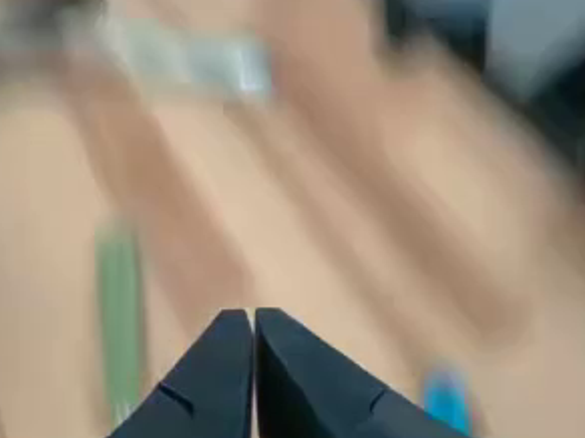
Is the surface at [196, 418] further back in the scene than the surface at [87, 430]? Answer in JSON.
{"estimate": false}
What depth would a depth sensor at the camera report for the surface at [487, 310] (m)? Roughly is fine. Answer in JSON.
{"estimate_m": 0.28}
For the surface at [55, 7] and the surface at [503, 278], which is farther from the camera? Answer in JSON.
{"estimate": "surface at [55, 7]"}
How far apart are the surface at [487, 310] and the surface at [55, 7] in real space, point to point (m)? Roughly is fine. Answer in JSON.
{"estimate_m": 0.30}
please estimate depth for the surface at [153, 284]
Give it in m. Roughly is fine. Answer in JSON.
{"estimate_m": 0.30}
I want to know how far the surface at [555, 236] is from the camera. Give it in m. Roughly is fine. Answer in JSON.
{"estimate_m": 0.30}
